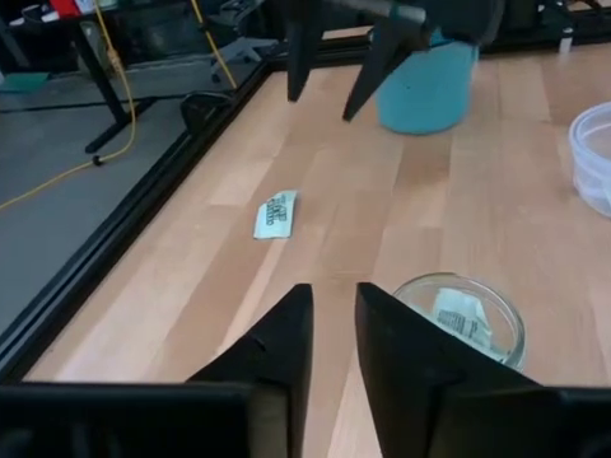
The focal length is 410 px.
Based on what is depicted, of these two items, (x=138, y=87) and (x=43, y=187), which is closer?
(x=43, y=187)

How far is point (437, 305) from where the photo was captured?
23.7cm

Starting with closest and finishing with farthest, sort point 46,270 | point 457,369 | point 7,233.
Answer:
1. point 457,369
2. point 46,270
3. point 7,233

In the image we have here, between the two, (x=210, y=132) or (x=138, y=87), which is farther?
(x=138, y=87)

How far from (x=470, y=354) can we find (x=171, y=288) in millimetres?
312

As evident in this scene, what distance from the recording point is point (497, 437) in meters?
0.044

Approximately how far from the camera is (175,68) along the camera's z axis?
3.511 m

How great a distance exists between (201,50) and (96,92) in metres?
0.966

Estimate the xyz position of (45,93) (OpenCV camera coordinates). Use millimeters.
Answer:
(-2375, -1236, 3664)

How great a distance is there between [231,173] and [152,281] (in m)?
0.163

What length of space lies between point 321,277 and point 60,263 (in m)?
1.790

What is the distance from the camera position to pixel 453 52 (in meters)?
0.390

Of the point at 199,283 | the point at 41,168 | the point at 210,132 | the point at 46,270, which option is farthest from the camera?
the point at 41,168

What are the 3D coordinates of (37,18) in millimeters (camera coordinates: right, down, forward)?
(-1344, -1056, 2014)

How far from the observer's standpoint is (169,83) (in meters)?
3.207

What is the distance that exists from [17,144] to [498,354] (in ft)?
11.605

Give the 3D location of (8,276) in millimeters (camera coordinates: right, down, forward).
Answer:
(-1311, 210, 1758)

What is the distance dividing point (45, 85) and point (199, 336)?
4.514m

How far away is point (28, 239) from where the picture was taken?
6.367ft

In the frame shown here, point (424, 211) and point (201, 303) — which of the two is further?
point (424, 211)

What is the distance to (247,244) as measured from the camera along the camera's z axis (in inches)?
14.58

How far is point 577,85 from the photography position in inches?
18.25

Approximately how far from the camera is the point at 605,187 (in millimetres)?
296
